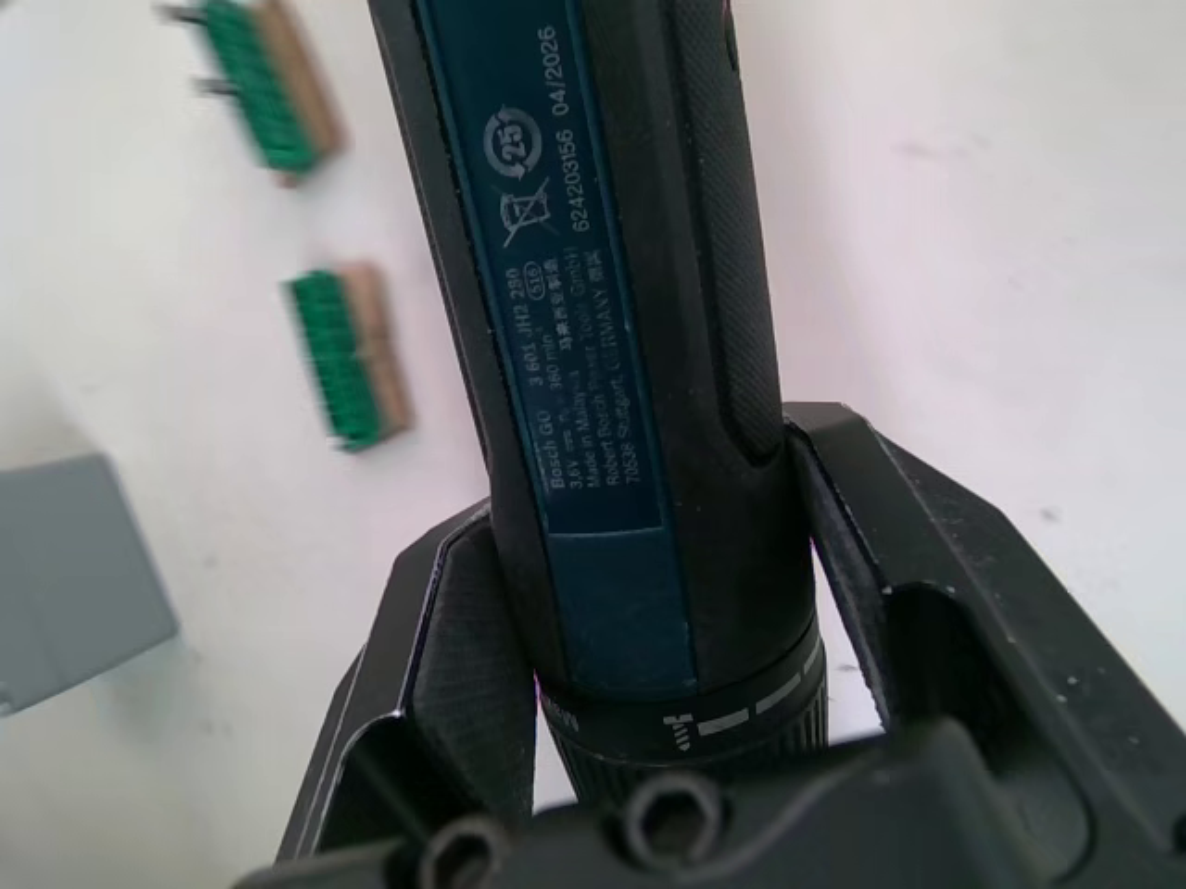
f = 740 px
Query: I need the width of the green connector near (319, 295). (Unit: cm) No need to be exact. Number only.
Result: 1
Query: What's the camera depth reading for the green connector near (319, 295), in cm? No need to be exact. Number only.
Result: 17
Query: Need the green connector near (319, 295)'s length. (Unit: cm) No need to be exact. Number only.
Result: 4
